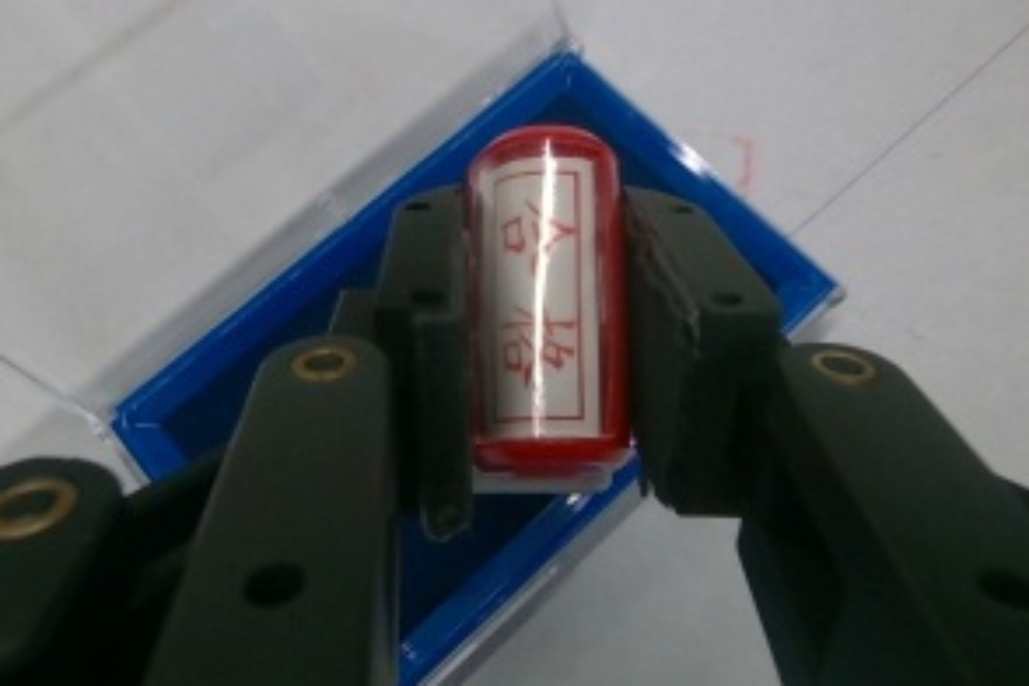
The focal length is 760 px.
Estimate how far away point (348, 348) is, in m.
0.082
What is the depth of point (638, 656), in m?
0.153
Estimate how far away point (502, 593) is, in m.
0.143
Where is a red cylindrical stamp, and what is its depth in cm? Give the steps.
Location: (544, 176)
Endpoints: (542, 127), (552, 473)
Apparent size = √((552 − 542)² + (473 − 127)²) = 346 px
Actual size ≈ 4.8 cm
Distance = focal length × actual size / apparent size = 760 × 4.8 / 346 = 10.5 cm
